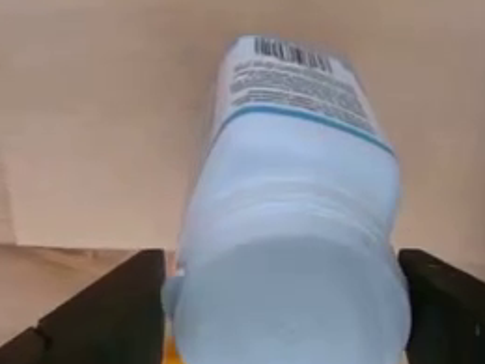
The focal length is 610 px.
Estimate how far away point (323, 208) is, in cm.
9.8
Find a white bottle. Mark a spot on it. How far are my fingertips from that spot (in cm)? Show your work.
Where the fingertips would meet: pixel (290, 273), depth ≈ 10.9 cm
White bottle: pixel (288, 267), depth ≈ 9.5 cm
Ahead = object depth - fingertip depth = 9.5 - 10.9 = -1.4 cm
Right of the fingertips ≈ -0.2 cm
Down from the fingertips ≈ -0.3 cm
Total distance = √(ahead² + right² + down²) = √((-1.4)² + (-0.2)² + (-0.3)²) = 1.4 cm
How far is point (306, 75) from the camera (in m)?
0.139
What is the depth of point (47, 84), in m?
0.171
